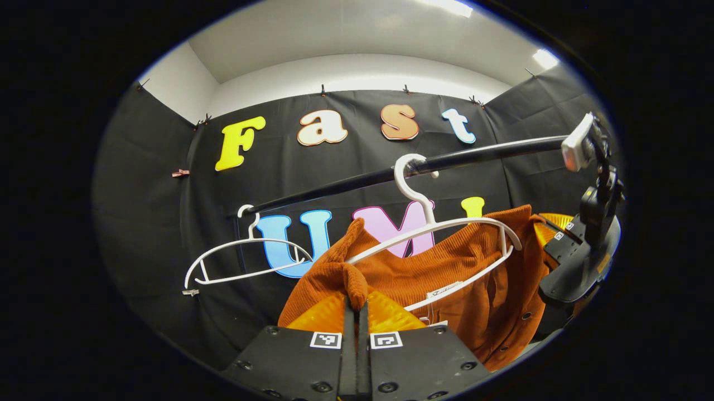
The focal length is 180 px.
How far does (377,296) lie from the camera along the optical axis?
0.377 feet

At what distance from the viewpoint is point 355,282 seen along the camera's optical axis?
0.394ft

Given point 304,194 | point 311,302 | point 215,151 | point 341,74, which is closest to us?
point 311,302

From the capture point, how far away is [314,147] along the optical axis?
757 mm

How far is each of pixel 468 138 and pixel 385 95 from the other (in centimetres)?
56.7

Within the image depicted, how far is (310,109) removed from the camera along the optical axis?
794mm

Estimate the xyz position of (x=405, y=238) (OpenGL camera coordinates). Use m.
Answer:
(0.050, -0.040, -0.174)

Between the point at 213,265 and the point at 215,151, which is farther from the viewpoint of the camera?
the point at 215,151

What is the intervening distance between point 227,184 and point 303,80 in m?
1.13

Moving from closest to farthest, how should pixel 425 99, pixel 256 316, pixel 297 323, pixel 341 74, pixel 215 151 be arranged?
pixel 297 323, pixel 256 316, pixel 215 151, pixel 425 99, pixel 341 74

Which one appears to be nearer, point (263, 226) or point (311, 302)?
point (311, 302)

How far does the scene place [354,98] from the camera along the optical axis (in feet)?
2.74

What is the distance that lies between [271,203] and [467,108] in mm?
1337

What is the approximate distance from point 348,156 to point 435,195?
1.428 ft

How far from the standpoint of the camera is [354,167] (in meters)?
0.76

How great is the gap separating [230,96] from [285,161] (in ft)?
4.04

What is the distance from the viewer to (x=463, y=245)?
7.87 inches

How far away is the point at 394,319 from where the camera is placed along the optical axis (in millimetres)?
84

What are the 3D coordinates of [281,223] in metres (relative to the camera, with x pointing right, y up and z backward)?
(-0.310, -0.092, -0.681)

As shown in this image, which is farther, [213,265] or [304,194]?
[213,265]

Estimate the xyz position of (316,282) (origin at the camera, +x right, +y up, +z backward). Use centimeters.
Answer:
(-3.5, -7.8, -13.9)

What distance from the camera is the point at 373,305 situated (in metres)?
0.10

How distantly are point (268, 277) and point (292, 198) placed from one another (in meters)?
0.58
